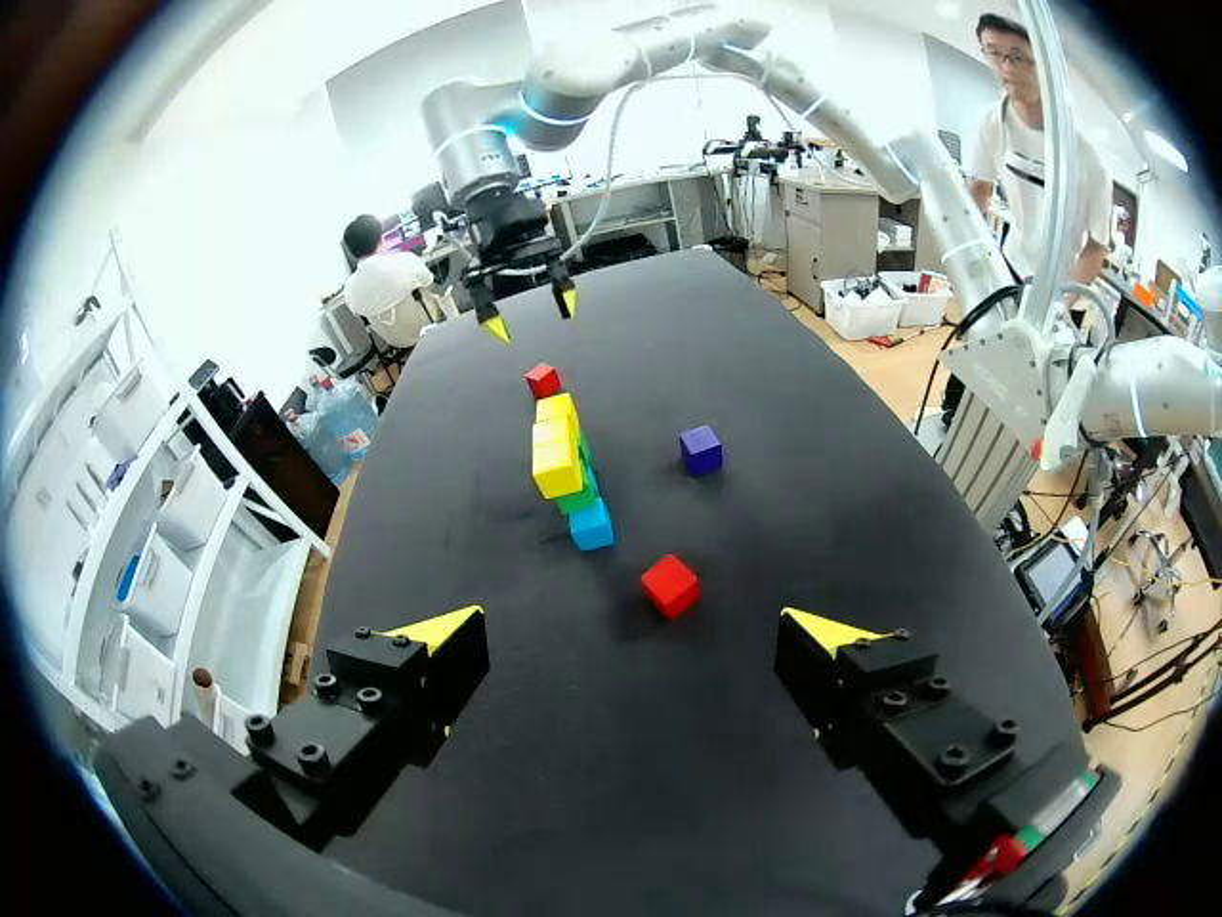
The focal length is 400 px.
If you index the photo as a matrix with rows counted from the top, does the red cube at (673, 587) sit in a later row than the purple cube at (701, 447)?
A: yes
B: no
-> A
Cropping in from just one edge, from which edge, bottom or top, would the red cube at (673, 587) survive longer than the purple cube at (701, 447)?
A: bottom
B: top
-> B
